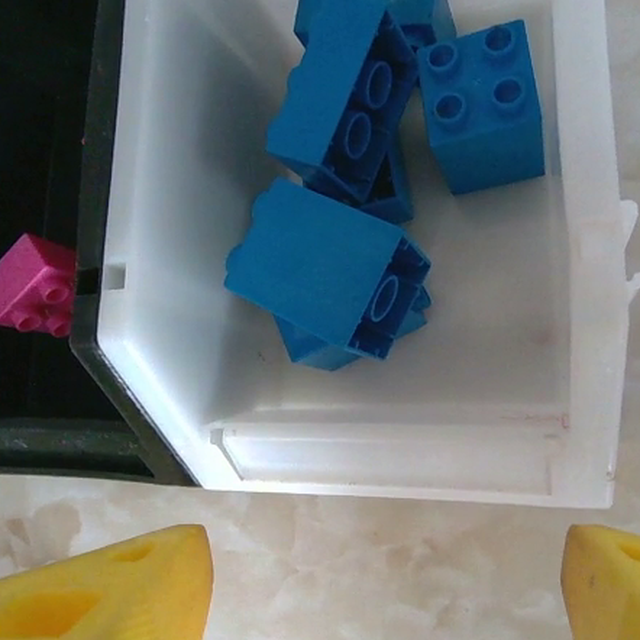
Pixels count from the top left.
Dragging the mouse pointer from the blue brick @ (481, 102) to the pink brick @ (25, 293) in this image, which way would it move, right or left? left
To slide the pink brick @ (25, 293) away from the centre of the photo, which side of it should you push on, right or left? right
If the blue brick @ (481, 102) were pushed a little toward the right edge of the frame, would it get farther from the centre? yes
